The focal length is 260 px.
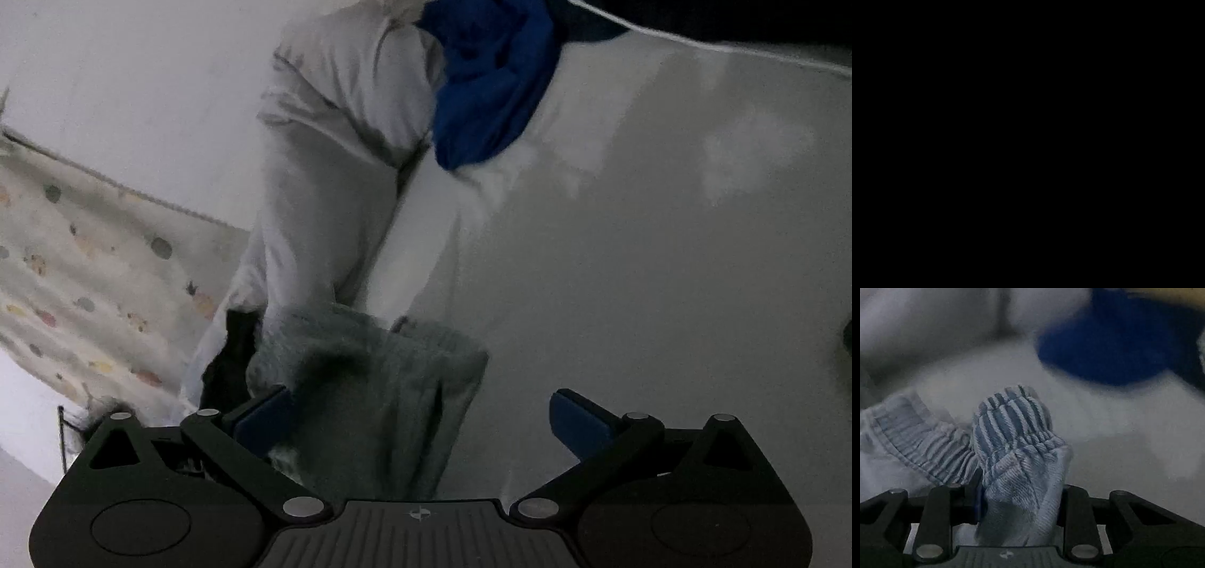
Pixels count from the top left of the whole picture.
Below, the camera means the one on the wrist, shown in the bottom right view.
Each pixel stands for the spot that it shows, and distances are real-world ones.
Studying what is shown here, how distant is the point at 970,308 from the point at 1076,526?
54.0cm

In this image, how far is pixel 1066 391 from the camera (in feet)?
1.353

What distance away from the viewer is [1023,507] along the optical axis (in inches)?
4.05

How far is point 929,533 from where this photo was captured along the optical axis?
6.7 centimetres

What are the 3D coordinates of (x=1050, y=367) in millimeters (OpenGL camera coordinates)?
(36, 117, -499)

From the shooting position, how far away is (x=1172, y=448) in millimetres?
287

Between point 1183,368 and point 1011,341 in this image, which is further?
point 1011,341

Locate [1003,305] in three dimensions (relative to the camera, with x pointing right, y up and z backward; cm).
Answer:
(-6.5, 29.3, -57.2)

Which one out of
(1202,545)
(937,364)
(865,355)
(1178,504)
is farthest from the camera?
(937,364)

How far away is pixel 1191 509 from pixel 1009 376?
1.239 feet

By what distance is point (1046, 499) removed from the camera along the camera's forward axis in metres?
0.101

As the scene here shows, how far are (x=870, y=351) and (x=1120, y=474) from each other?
465 millimetres

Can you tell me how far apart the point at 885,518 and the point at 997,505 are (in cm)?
4.8

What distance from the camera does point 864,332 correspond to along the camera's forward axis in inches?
16.11

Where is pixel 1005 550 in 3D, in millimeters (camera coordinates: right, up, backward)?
(-7, -33, -64)

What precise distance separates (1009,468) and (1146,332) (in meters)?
0.600

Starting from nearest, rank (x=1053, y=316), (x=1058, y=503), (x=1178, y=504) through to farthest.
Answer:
(x=1058, y=503) → (x=1178, y=504) → (x=1053, y=316)

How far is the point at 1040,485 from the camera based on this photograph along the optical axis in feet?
0.340

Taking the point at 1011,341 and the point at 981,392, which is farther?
the point at 1011,341

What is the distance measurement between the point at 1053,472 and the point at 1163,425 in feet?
0.920

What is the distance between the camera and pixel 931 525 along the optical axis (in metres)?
0.072

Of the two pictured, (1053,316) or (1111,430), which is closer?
(1111,430)

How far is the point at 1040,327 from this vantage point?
0.659m
